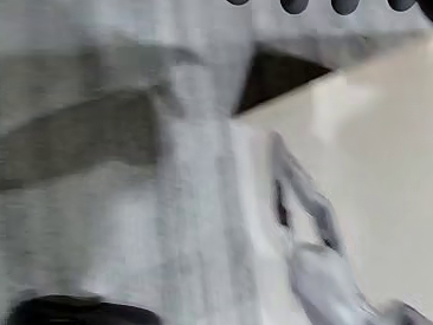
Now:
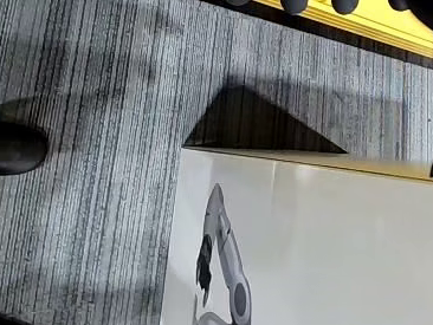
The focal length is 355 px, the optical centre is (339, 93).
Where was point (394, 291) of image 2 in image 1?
out of view
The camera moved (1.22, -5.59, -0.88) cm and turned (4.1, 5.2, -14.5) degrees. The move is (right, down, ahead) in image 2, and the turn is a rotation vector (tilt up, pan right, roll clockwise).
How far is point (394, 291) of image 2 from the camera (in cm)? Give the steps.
In image 1: out of view, so can't triangulate
Depth ≈ 20.8 cm
